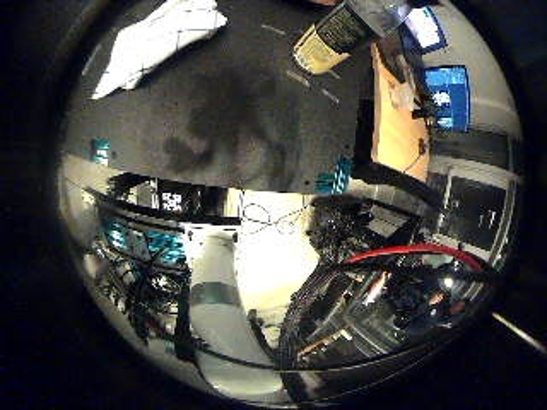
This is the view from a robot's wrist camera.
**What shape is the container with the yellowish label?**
It looks roughly cylindrical.

**Camera distance of the surface at (272,195) in centimeters? Round it.**
around 115 centimeters

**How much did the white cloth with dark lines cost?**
Can't tell from the photo.

**Tell me which of the spot at (397,117) and the dark grey matte tabletop at (248,103) is more distant from the lens.**
the spot at (397,117)

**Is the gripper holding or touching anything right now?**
Nothing that can be seen.

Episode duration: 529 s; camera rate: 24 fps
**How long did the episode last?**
The episode lasted 529 seconds.

